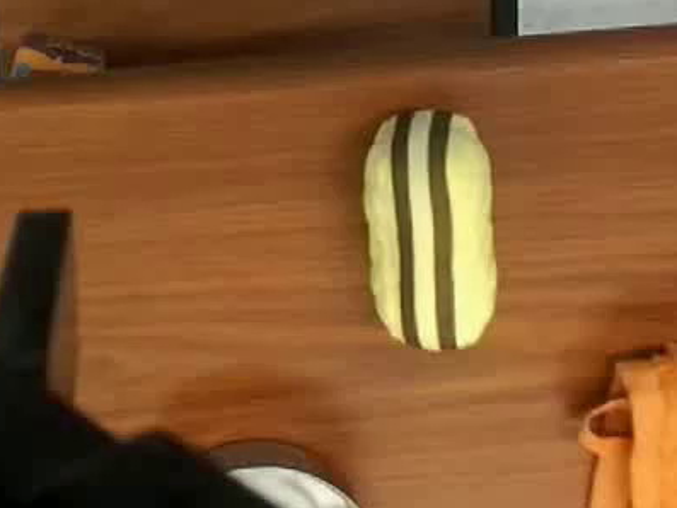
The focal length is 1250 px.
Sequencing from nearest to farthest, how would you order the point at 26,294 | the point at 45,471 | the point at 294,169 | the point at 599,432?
the point at 45,471 → the point at 26,294 → the point at 294,169 → the point at 599,432

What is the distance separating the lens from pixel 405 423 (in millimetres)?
564

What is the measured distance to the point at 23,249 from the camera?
14.2 cm

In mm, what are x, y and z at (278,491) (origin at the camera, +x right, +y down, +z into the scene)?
(-26, 98, 531)

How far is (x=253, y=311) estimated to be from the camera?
0.534 meters

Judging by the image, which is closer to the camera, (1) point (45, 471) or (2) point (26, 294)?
(1) point (45, 471)

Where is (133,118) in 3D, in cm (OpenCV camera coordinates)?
(-8.3, -5.4, 49.6)

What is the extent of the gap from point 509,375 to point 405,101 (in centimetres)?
13.3

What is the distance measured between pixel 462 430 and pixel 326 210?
0.121 m

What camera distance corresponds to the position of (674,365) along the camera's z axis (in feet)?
1.790

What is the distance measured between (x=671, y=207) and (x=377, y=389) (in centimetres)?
14.5

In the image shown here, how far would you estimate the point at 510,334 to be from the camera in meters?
0.552

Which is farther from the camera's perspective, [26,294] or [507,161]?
[507,161]

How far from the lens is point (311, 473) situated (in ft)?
1.779

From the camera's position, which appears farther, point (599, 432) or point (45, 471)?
point (599, 432)

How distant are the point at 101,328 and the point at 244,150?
99mm

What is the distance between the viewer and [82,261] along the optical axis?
20.32 inches

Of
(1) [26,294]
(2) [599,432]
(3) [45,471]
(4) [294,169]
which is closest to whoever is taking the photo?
(3) [45,471]

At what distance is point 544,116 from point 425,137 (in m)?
0.061

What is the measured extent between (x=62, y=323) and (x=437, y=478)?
0.465m

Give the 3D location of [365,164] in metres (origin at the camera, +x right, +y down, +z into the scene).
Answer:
(0.010, -0.035, 0.492)

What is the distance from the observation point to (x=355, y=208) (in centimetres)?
52.2

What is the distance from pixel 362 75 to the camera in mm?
504
